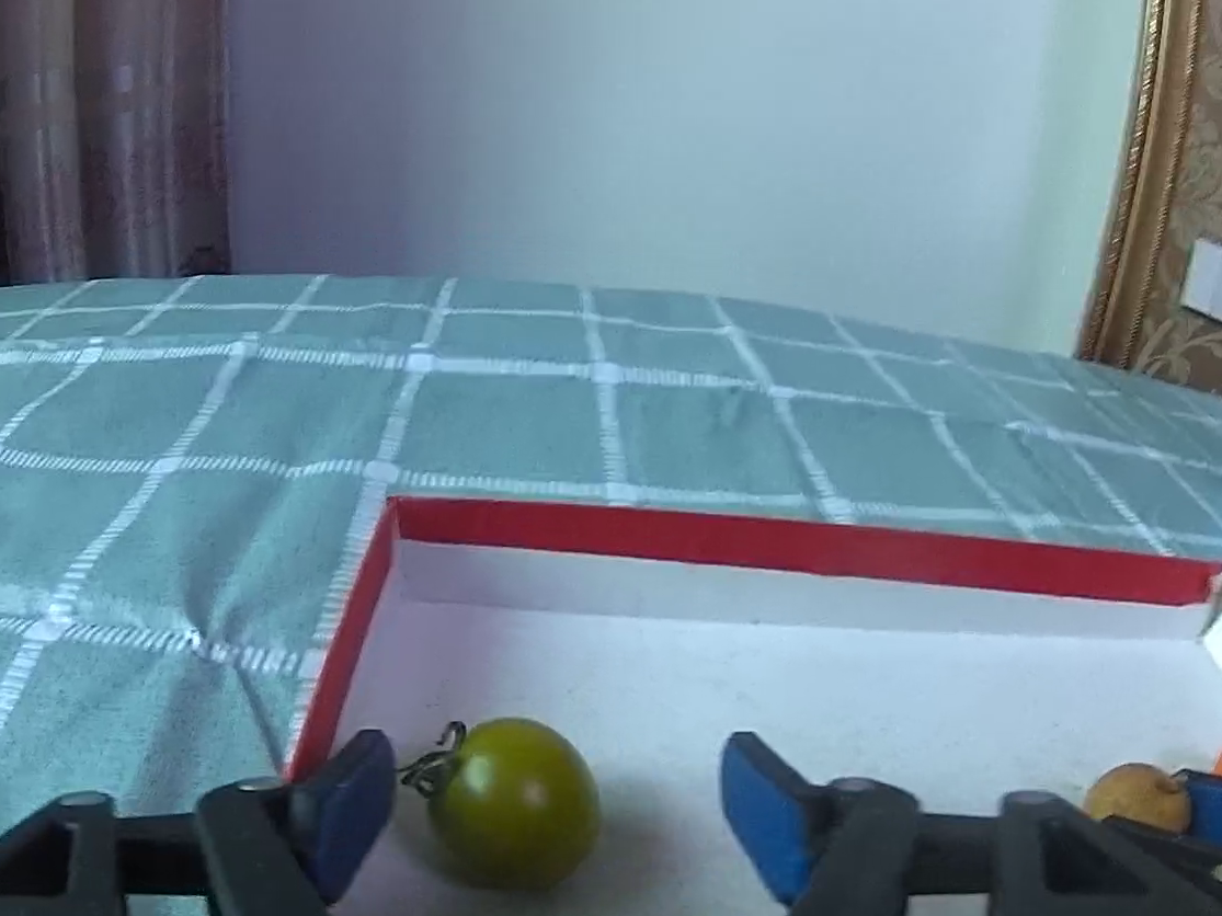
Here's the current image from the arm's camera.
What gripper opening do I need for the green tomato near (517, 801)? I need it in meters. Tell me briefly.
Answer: The physical width of the green tomato near (517, 801) comes out to 0.031 meters.
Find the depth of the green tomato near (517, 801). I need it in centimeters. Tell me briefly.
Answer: From where the picture was taken, the green tomato near (517, 801) is about 14.2 centimeters away.
